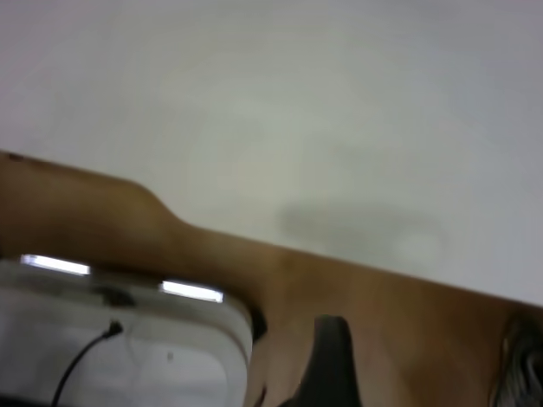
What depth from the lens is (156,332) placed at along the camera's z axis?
1.372 feet

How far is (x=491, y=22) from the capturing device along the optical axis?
1.442ft

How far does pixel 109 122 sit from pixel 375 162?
0.23m

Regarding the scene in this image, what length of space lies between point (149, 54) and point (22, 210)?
6.63 inches

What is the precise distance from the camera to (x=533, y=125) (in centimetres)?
44.2

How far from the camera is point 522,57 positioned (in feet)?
1.45

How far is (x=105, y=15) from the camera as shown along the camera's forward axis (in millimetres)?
439

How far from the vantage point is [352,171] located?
44.3cm

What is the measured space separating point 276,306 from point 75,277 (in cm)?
16.8

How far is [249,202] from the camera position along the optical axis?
0.44 meters

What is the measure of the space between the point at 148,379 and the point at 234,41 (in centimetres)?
28.3

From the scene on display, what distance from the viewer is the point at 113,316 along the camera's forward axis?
0.42 metres

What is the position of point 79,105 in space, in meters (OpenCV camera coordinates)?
(-0.160, -0.082, 0.441)

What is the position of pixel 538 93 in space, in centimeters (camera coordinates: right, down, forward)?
(22.0, -9.1, 44.2)

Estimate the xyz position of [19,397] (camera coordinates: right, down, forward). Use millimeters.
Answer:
(-200, 155, 419)

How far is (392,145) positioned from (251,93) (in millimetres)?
126

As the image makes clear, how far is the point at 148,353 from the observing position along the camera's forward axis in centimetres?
41.6

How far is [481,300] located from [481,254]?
0.04m
